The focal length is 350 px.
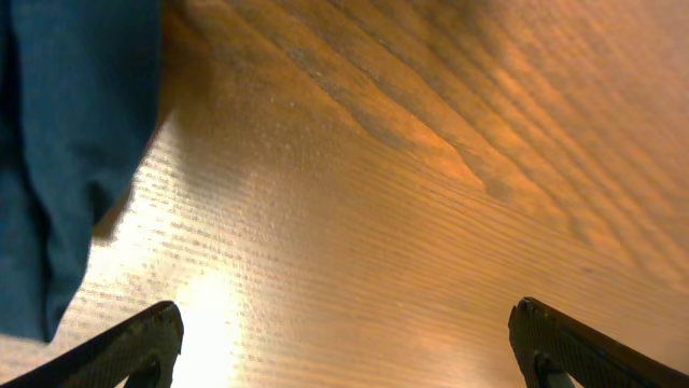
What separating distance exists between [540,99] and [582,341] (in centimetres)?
16.6

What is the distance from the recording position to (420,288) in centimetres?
21.4

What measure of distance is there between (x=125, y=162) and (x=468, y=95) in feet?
0.532

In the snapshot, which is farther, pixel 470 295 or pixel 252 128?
pixel 470 295

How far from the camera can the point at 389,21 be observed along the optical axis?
15.7 centimetres

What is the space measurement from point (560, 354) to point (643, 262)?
283 millimetres

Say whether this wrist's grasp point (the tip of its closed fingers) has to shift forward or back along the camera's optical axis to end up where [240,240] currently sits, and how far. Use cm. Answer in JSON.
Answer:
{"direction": "forward", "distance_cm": 7.3}

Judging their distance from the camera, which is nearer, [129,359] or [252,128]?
[129,359]

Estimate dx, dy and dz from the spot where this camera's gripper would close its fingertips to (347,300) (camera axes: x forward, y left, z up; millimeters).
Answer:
(105, -1, -27)

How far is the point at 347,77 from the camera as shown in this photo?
15.9cm

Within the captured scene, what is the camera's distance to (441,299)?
8.78 inches

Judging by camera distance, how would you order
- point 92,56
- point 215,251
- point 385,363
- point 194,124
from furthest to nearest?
point 385,363, point 215,251, point 194,124, point 92,56

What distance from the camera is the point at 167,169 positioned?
148 millimetres

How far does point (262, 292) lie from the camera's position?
0.594 feet

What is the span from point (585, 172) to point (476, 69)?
113mm

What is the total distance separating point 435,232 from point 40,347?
0.201 m

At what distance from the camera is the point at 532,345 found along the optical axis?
0.281 ft

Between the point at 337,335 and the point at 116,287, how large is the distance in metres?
0.118

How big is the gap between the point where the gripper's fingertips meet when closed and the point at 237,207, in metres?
0.089

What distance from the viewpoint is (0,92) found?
0.117m

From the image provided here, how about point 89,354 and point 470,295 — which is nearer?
point 89,354

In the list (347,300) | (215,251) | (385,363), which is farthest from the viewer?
(385,363)

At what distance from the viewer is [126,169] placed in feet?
0.456

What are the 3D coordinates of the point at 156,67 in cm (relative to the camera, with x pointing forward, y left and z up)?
(13.3, 7.3, 4.9)

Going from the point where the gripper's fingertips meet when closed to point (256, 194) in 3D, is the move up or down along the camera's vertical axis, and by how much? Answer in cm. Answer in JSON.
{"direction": "up", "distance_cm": 3.4}

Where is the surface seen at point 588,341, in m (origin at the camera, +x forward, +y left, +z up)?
(0.068, -0.047, -0.029)

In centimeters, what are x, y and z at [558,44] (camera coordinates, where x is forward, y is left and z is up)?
(18.8, -11.5, 8.1)
